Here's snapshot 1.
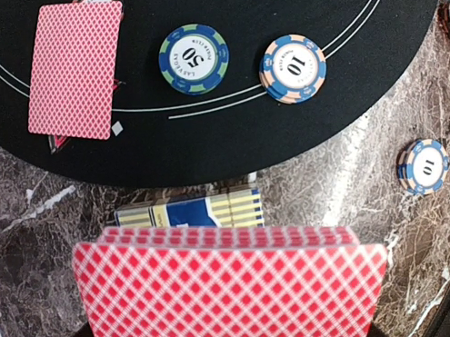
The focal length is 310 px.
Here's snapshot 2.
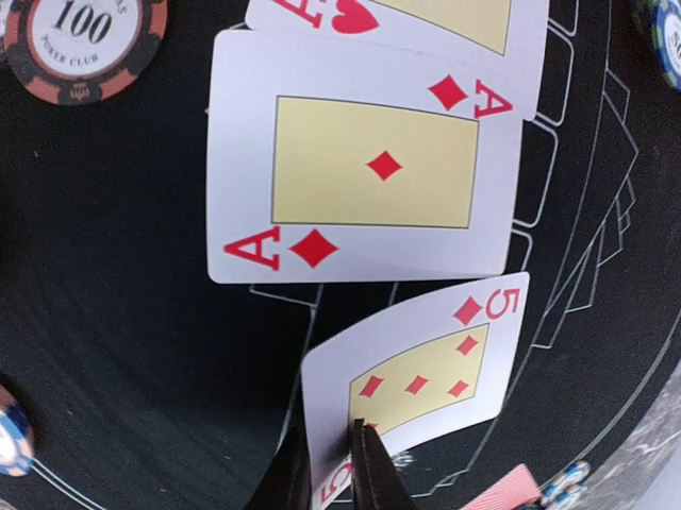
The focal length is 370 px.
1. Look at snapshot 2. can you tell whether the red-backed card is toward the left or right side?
right
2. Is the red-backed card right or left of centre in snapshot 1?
left
